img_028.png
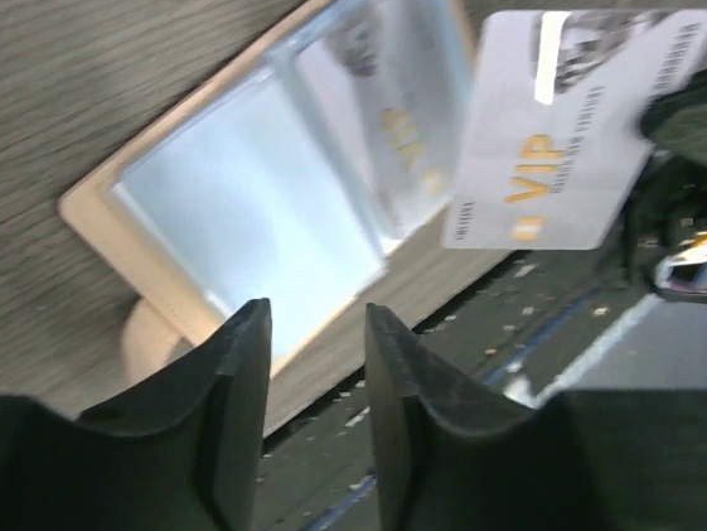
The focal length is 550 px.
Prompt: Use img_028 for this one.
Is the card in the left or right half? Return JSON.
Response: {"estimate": "right"}

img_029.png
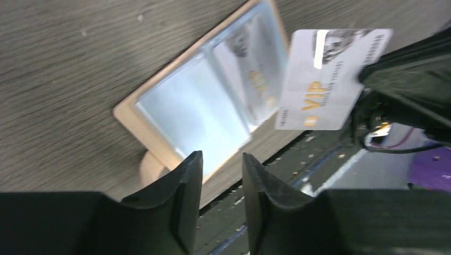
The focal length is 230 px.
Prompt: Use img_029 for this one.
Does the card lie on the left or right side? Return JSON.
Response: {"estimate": "right"}

